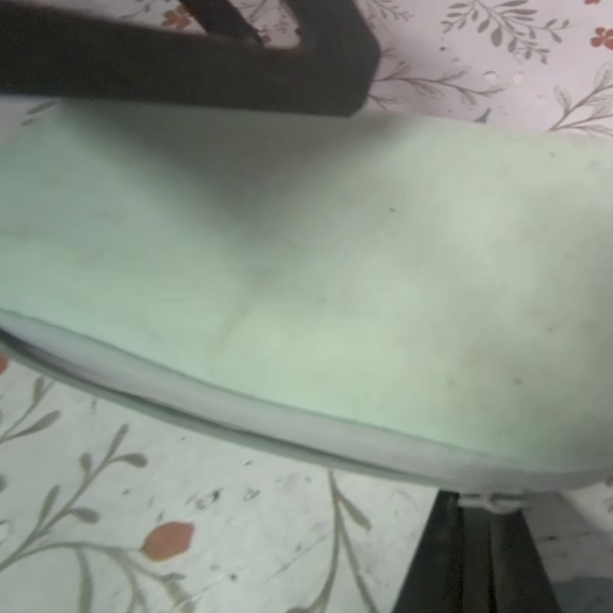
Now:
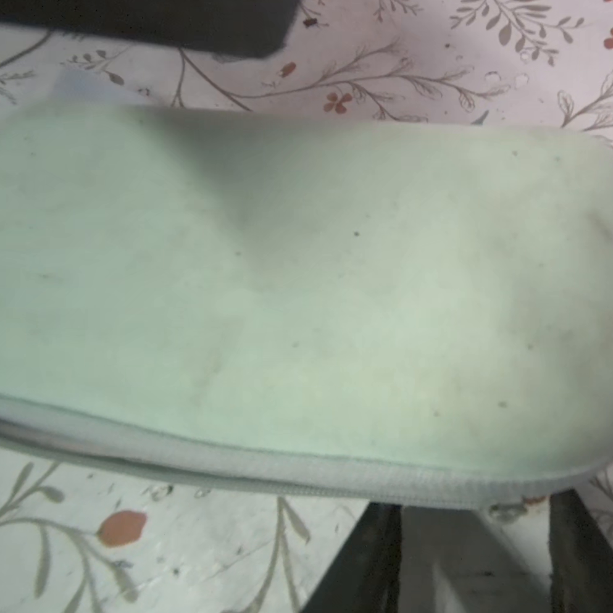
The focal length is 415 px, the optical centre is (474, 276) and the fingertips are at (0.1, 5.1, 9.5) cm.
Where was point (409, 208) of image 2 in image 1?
[443, 194]
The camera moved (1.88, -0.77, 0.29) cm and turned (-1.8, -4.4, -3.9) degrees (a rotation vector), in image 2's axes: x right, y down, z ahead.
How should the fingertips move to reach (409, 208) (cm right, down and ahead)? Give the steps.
Match in image 1: (443, 194)
Lens distortion: small
With the camera's turn undone = (443, 194) rotated by (1.8, 4.4, 3.9) degrees = (481, 180)
Parallax in x = 481 - 409 = 72 px
Pixels from centre = 481 - 474 = 7 px
Depth = (focal length × move right - pixels from centre × move ahead) / parallax = (415 × 1.88 - 7 × 0.29) / 72 = (780.2 - 2.03) / 72 = 778.17 / 72 = 10.8 cm
Right of the camera ≈ -1.7 cm
Down from the camera ≈ -1.6 cm
From the fingertips = (right, down, depth) - fingertips = (-1.7, -1.6, 10.8) - (0.1, 5.1, 9.5) = (-1.8, -6.7, 1.3) cm
Would closing now pinch that exact spot? no
